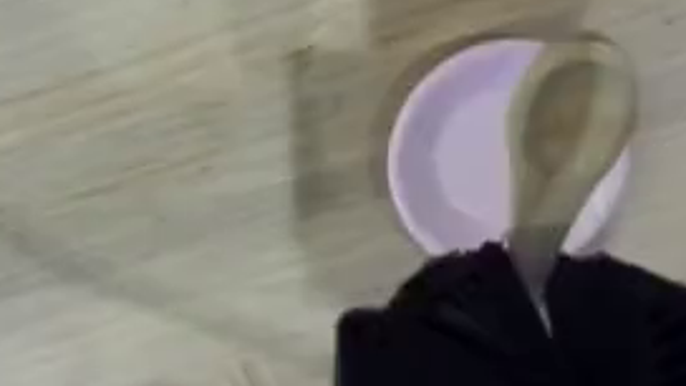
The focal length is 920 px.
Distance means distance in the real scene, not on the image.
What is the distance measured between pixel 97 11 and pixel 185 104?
40mm

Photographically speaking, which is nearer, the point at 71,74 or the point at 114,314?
the point at 71,74

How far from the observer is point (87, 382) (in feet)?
1.06

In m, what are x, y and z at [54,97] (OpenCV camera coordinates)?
(-0.093, -0.031, 0.295)

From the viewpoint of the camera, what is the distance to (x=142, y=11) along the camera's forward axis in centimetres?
29.0

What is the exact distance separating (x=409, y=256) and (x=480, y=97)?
60 millimetres

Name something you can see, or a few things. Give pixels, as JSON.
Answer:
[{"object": "spoon", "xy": [566, 145]}]

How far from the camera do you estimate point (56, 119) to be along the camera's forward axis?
0.30 meters

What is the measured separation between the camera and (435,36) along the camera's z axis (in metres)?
0.30

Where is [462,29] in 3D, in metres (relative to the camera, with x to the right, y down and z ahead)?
(0.039, -0.053, 0.298)

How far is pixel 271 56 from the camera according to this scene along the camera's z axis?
0.973ft

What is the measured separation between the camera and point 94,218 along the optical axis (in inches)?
12.10

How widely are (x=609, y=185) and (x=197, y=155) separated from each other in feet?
0.45

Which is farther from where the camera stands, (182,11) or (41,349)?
(41,349)

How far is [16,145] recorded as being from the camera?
29.9cm

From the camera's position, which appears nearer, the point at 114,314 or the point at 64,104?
the point at 64,104

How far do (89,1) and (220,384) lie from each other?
0.459 ft

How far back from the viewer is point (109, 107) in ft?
0.98
